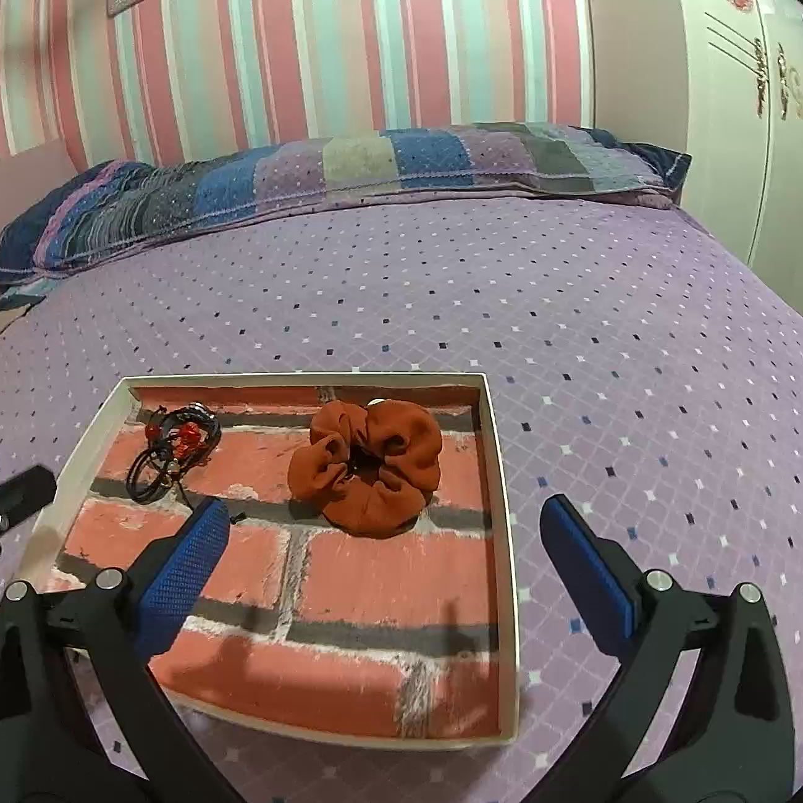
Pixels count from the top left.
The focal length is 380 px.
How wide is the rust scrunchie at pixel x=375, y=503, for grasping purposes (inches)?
approximately 3.3 inches
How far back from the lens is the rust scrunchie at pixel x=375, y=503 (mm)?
approximately 210 millimeters
